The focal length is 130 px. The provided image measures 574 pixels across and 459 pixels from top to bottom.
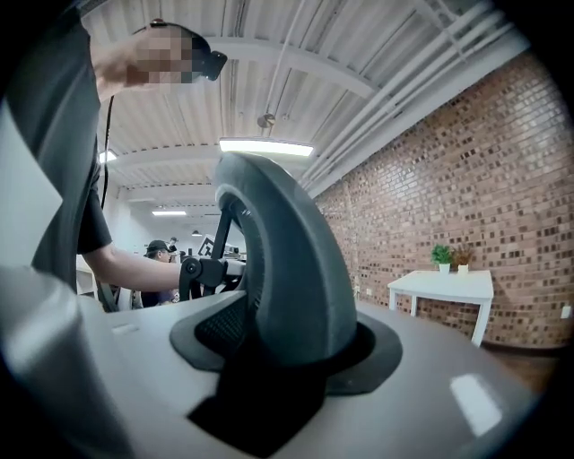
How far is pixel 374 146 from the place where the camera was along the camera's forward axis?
6.297 ft

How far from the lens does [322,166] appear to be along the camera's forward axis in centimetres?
267.9

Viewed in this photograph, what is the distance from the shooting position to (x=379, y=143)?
182.0 cm
